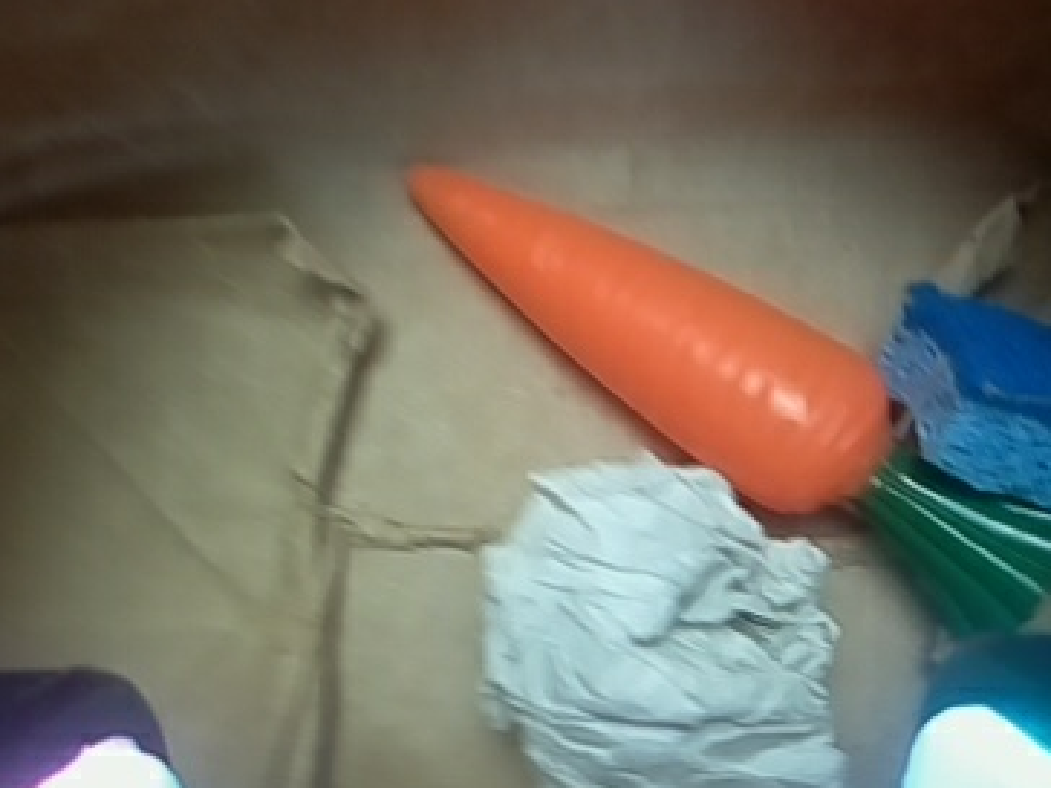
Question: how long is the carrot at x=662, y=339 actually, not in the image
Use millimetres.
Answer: 83 mm

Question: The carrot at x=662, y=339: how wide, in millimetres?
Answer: 24 mm

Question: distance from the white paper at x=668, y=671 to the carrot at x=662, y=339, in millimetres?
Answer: 56 mm

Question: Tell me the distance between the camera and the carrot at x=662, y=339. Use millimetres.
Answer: 152 mm

